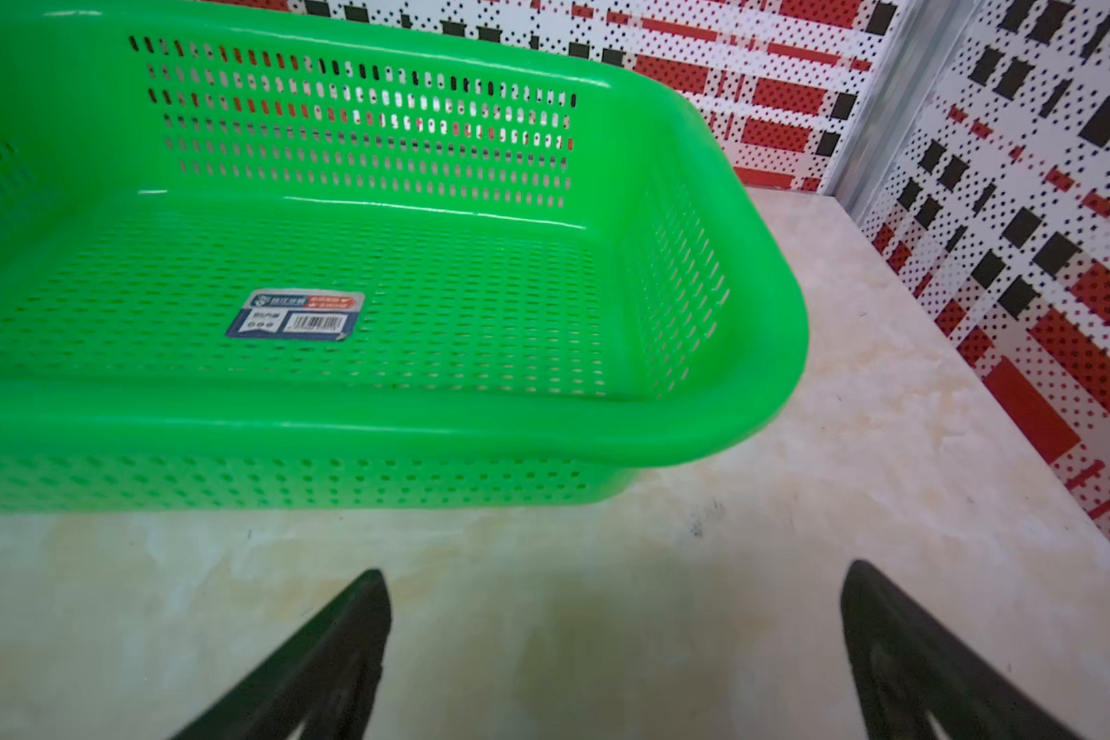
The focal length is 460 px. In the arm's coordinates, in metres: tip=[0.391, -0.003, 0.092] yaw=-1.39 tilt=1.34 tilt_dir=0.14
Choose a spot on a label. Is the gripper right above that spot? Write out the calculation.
Label: at (303, 315)
Going straight down, the gripper lands at: (571, 710)
Offset right in the picture: about -0.147 m
Offset up in the picture: about 0.143 m
Picture right, in the arm's axes = (cos(yaw), sin(yaw)) = (cos(-1.39), sin(-1.39)) = (0.180, -0.984)
Picture up, in the arm's axes = (-sin(yaw), cos(yaw)) = (0.984, 0.180)
Move = offset right * picture right + offset up * picture up = -0.147 * (0.180, -0.984) + 0.143 * (0.984, 0.180) = (0.114, 0.170) m
Goal = tip + move = (0.391, -0.003) + (0.114, 0.170) = (0.505, 0.167) m
Length of the move = sqrt(0.114^2 + 0.170^2) = 0.205 m
Lined up (within 0.02 m)? 0.205 >= 0.02, so no
